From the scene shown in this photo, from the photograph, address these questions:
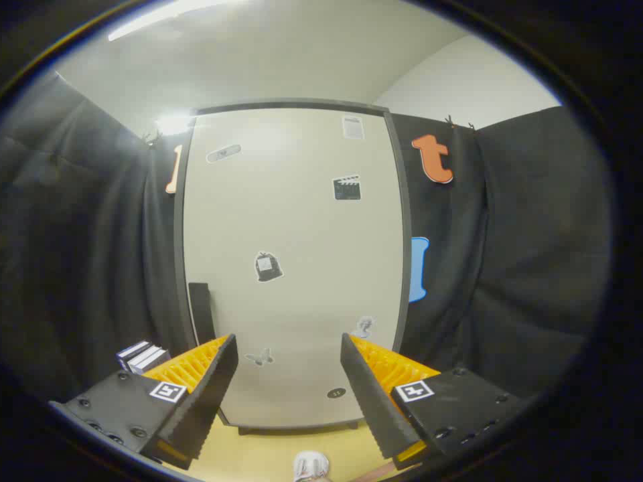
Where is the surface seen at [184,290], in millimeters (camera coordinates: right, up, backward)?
(-214, -90, -289)

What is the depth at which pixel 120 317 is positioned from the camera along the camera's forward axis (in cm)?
65.9

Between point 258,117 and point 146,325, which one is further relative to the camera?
point 146,325

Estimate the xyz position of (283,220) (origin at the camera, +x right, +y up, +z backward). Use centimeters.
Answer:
(-5.5, 3.5, -32.0)

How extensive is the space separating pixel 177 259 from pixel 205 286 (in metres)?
0.080

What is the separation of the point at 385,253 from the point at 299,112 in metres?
0.317

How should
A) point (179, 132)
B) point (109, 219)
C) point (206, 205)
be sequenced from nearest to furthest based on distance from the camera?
point (206, 205) < point (109, 219) < point (179, 132)

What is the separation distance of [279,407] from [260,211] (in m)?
0.442

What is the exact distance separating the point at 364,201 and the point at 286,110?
0.233 metres

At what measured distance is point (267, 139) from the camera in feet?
1.045

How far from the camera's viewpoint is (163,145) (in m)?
0.921

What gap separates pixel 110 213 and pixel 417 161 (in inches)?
61.41

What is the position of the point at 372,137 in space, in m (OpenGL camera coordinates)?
(0.097, 0.213, -0.348)

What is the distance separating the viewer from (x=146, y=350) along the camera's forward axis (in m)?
0.491

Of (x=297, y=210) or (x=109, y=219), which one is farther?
(x=109, y=219)

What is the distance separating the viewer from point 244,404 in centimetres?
30.3

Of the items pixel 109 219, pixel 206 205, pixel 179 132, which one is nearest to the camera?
pixel 206 205

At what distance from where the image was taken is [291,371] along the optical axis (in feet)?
1.046

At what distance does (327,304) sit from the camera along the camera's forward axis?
0.328 m

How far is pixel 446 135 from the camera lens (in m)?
0.945

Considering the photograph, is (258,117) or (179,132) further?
(179,132)

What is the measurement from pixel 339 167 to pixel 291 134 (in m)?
0.103

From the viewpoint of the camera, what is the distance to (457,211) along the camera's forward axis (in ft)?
3.079
